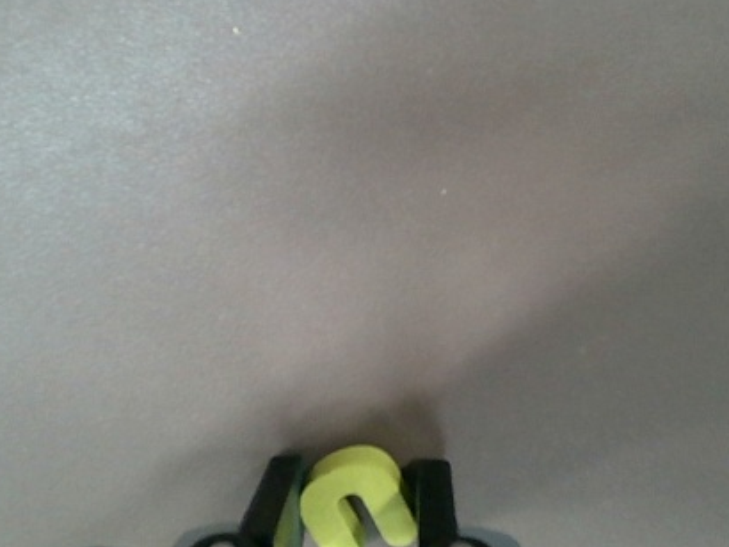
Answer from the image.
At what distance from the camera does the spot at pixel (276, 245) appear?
Close to 14.8 cm.

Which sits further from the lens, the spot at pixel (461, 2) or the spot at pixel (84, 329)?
The spot at pixel (84, 329) is the farther one.

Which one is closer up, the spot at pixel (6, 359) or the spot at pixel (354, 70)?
The spot at pixel (354, 70) is nearer the lens.

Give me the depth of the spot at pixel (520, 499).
16.1 cm from the camera.

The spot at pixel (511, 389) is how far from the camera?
Somewhere near 15.4 cm.

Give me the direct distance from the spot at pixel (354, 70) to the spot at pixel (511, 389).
7.8 cm

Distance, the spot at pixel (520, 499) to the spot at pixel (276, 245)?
Best guess: 8.2 cm.

